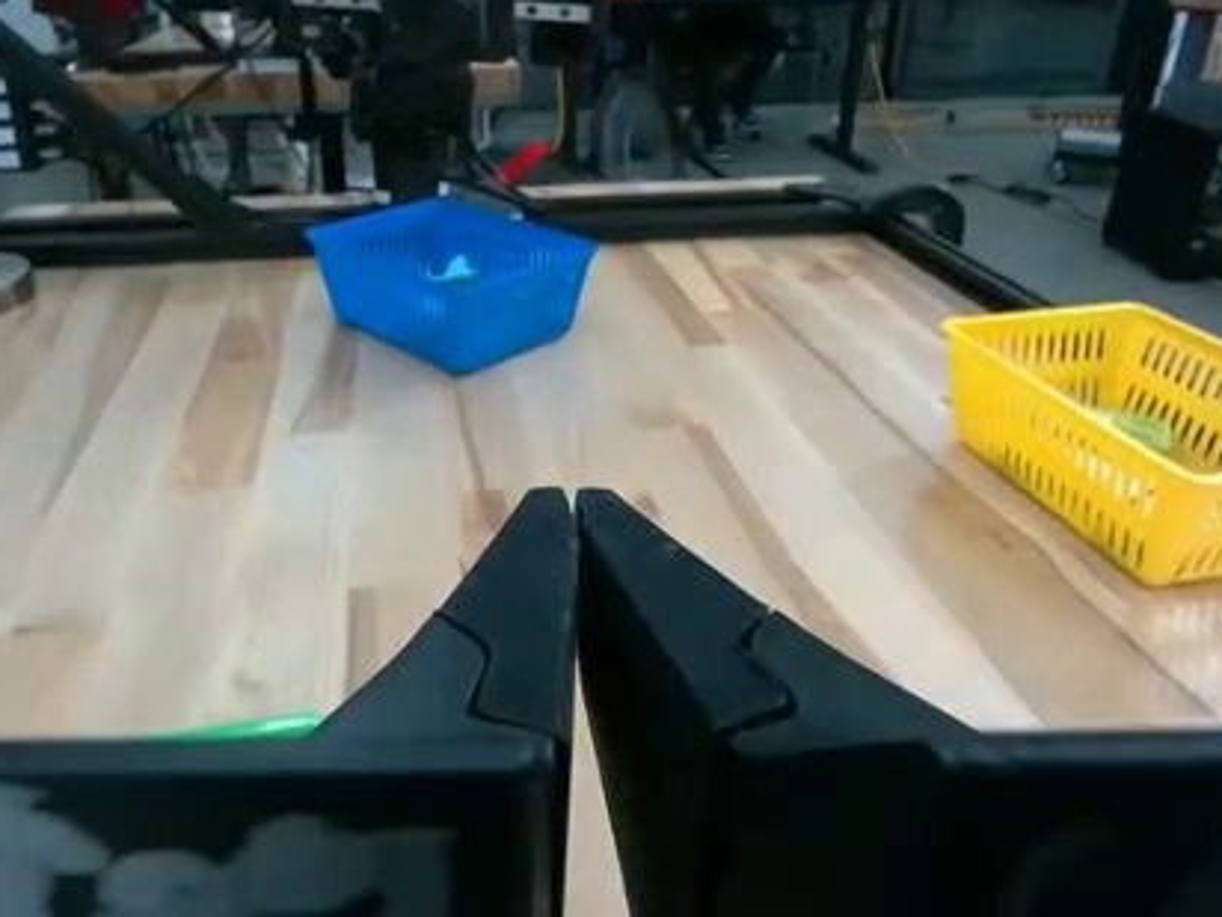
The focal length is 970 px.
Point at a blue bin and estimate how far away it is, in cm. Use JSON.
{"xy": [461, 321], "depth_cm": 52.3}
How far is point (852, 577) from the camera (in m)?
0.374
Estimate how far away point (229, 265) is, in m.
0.712
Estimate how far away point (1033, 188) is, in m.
4.089
